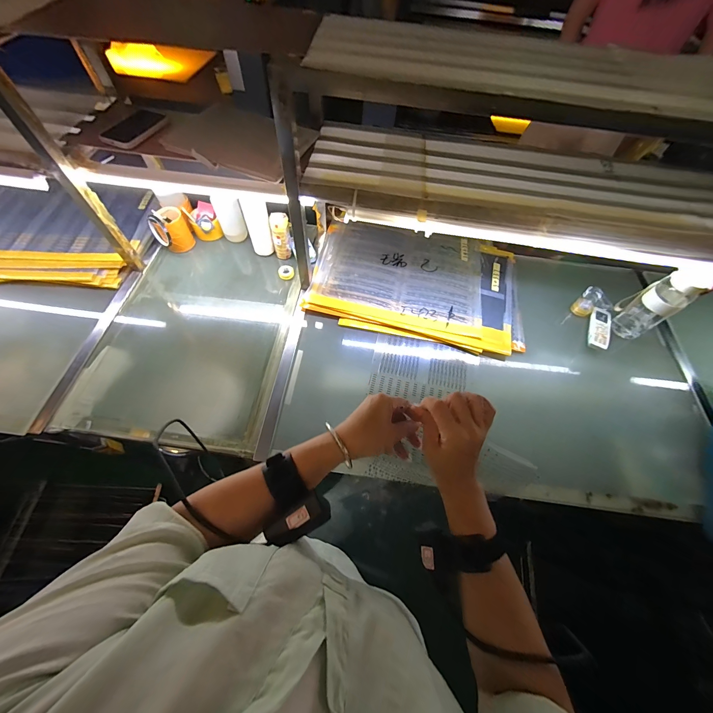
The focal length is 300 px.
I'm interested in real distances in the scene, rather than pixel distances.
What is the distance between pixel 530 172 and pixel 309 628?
929 mm

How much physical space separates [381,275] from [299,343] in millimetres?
338

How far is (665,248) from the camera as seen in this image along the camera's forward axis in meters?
0.66

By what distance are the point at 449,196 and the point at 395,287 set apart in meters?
0.31

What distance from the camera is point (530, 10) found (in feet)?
5.22

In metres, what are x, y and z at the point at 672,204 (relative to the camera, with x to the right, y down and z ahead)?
(0.675, -0.324, 0.641)

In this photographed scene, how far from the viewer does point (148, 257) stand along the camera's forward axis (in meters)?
0.91

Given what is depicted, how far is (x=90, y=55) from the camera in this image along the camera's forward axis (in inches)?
27.80

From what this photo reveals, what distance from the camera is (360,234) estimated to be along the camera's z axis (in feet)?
3.30

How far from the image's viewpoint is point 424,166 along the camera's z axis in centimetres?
69.7

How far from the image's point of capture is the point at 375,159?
0.71 metres

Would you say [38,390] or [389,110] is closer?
[38,390]

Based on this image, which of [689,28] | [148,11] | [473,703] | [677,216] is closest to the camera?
[473,703]

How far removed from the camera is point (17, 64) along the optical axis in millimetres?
701

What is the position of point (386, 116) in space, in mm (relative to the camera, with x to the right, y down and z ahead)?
(139, -1101, 1376)

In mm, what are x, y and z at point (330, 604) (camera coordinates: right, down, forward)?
(-21, 207, 250)

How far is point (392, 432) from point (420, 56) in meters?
0.66

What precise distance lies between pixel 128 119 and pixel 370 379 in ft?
3.02

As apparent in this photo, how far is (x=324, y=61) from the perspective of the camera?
0.48 meters

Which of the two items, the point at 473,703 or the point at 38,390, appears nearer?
the point at 473,703

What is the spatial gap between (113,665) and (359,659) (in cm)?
16.3

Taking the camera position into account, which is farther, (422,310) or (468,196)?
(422,310)

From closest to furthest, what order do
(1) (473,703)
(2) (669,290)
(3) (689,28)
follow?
1. (1) (473,703)
2. (2) (669,290)
3. (3) (689,28)
